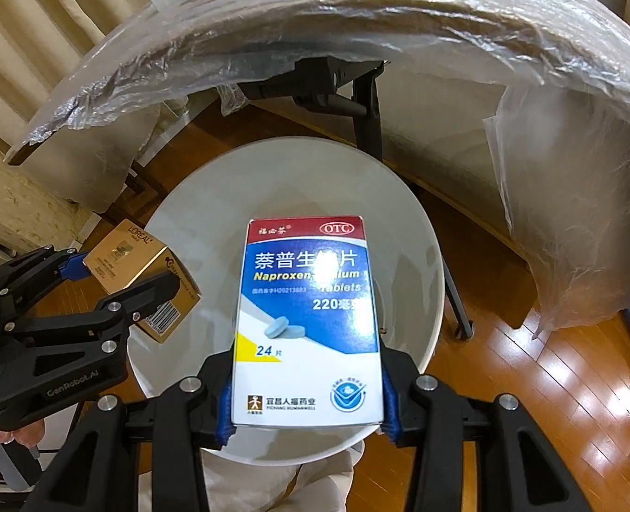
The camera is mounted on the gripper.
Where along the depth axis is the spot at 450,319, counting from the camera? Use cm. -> 78.2cm
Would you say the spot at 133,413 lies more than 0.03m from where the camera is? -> yes
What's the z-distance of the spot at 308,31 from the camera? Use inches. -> 3.0in
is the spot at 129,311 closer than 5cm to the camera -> no
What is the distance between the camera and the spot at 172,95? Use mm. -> 106mm
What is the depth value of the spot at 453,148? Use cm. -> 59.1cm
